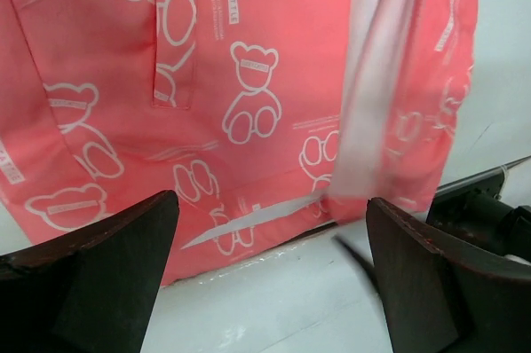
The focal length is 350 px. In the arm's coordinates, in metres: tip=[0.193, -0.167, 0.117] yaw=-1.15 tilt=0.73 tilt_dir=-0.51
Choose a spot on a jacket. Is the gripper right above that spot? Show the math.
Jacket: at (249, 51)
Going straight down, the gripper lands at: (195, 137)
Error right in the image ~ 0.034 m
Error up in the image ~ 0.047 m
Image right, in the arm's axes = (cos(yaw), sin(yaw)) = (cos(-1.15), sin(-1.15)) = (0.408, -0.913)
Image up, in the arm's axes = (-sin(yaw), cos(yaw)) = (0.913, 0.408)
Move = error right * image right + error up * image up = 0.034 * (0.408, -0.913) + 0.047 * (0.913, 0.408) = (0.057, -0.012) m
New position = tip + move = (0.193, -0.167) + (0.057, -0.012) = (0.250, -0.179) m
Distance to move = sqrt(0.057**2 + (-0.012)**2) = 0.058 m
Lined up (within 0.02 m)? 0.058 >= 0.02, so no
